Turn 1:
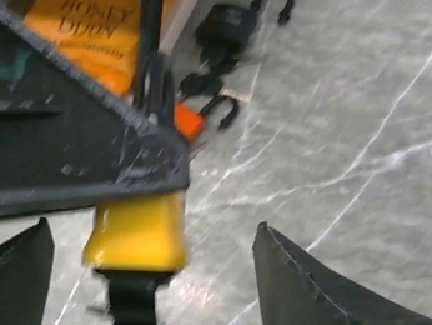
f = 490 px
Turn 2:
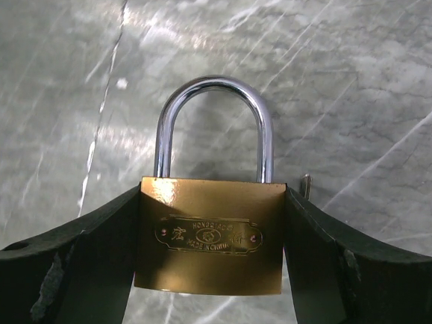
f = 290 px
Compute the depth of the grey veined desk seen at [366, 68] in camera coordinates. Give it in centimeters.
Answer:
15.1
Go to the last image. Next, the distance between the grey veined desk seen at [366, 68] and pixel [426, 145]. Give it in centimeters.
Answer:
5.4
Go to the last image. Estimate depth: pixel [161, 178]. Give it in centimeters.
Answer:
13.2
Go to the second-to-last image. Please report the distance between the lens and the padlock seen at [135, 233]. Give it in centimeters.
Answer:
12.4
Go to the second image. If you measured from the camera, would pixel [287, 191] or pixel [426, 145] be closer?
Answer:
pixel [287, 191]
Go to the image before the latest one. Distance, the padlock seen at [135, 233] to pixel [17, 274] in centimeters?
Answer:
3.0
